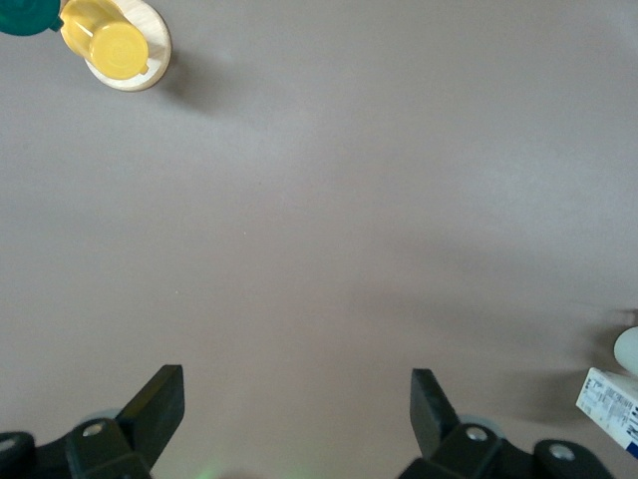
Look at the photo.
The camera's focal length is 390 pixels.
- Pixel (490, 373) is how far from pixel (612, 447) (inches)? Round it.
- Approx. 10 inches.
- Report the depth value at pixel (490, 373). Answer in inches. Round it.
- Approx. 25 inches.
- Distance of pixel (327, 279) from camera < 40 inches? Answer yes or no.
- Yes.
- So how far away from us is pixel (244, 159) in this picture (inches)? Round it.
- Approx. 23 inches.
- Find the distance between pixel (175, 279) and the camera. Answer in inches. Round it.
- Approx. 25 inches.
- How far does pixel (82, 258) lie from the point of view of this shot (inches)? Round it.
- Approx. 25 inches.
